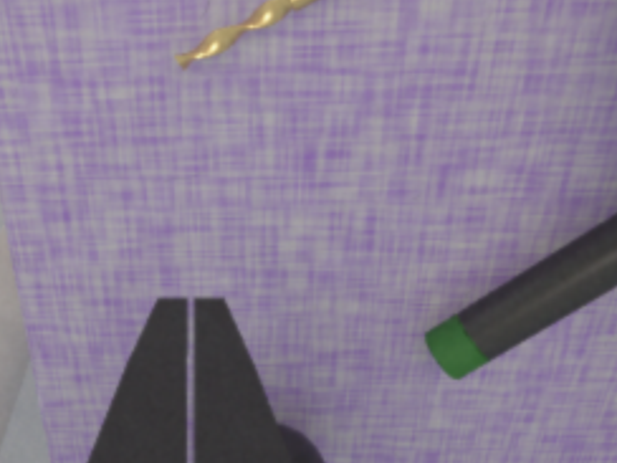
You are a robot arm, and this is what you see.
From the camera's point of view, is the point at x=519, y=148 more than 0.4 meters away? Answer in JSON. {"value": false}
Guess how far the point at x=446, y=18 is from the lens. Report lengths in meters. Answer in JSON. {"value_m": 0.198}
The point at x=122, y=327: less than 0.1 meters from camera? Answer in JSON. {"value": false}
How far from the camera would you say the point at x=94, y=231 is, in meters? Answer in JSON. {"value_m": 0.219}
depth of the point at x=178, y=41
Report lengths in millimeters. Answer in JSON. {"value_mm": 191}
